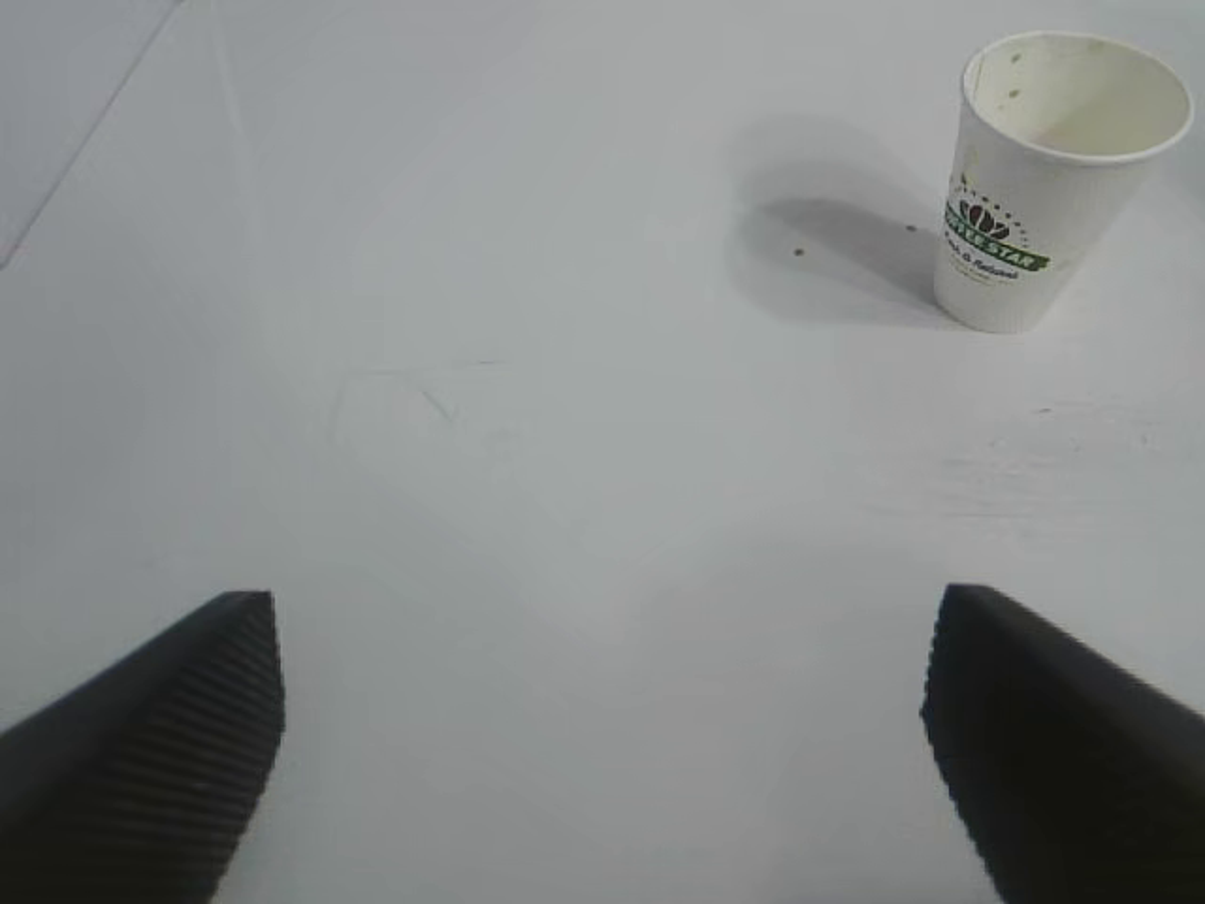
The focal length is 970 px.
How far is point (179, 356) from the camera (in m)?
0.47
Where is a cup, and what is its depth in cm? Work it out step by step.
Location: (1068, 113)
Edge pixels: (963, 115), (1105, 227)
Apparent size = sqrt((1105 - 963)^2 + (227 - 115)^2) = 181 px
True size ≈ 7.4 cm
Depth = focal length * true size / apparent size = 970 * 7.4 / 181 = 39.7 cm
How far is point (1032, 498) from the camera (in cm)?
41.0
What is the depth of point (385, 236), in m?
0.51
